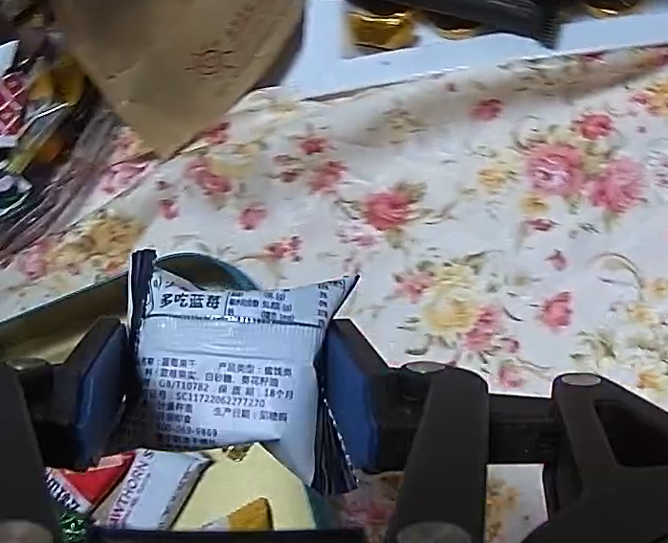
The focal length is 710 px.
(1) Next, the distance between point <141, 225> and point <121, 106>. (in inches) Leave out the unit.
Solution: 2.5
(2) Guess how far point <77, 248> is from the lens. (in inches) Leave out the unit.
Solution: 13.9
(3) Please determine whether point <256, 472> is closer to the camera than point <108, 170>.
Solution: yes
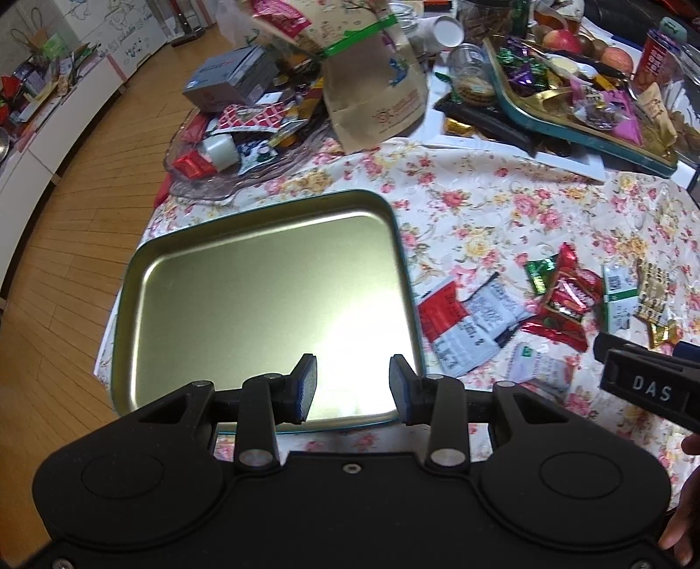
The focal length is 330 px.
(4) Next, the distance between point <505, 170> and point <261, 105>. (in inches) Leave out the unit.
Solution: 11.5
(5) Guess how far point <134, 280> is from the lens. (in inches) Leave out the unit.
Solution: 12.5
(6) Please determine whether point <229, 398> is closer to the camera than point <261, 105>.
Solution: yes
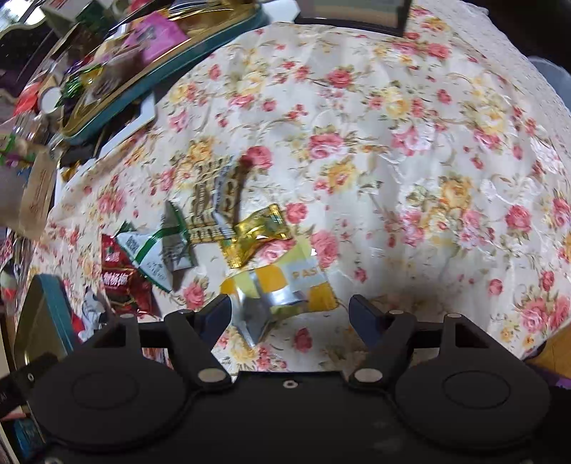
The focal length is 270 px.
(7) Next, the distance between point <409, 383> and point <78, 228>. (in inches) Leave out the unit.
Solution: 14.8
(8) Guess how far point <121, 98> is from the lens. (in inches) Leave out the unit.
Solution: 8.9
(9) Please determine whether point <155, 126> is closer to the camera than point <409, 383>.
Solution: no
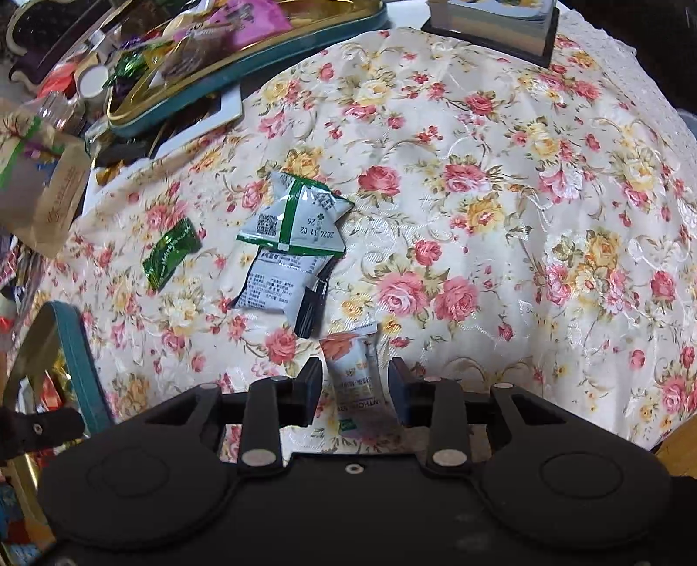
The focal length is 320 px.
(10) Next, the distance between point <97, 128> and point <240, 25>. (in inches) Leave out the unit.
Solution: 7.8
(11) Guess how far point <267, 46> is from the lens. (in inches) Leave out the unit.
Solution: 8.6
(12) Please determine whether point <277, 230> is closer to the camera than point <254, 54>.
Solution: yes
